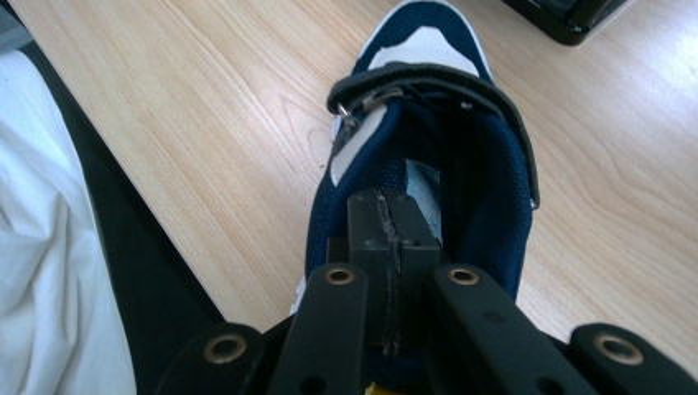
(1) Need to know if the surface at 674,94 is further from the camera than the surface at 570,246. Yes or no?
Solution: yes
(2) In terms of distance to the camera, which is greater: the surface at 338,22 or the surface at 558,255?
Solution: surface at 338,22
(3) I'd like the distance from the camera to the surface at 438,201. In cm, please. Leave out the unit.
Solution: 16.0
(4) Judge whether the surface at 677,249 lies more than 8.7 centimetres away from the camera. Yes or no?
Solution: yes
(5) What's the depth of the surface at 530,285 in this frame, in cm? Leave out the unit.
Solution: 19.0
